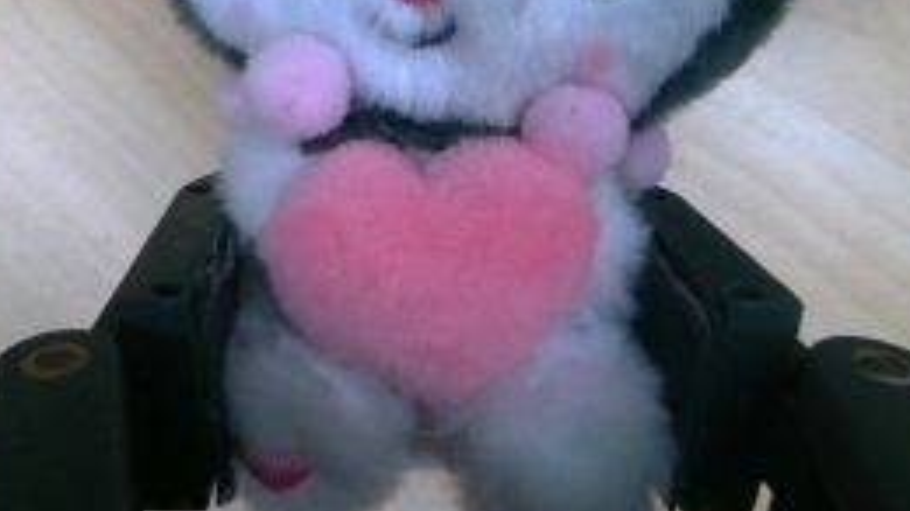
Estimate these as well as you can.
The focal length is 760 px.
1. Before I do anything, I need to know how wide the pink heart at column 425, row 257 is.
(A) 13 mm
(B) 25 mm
(B) 25 mm
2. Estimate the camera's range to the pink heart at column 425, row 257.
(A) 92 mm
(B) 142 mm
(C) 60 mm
(C) 60 mm
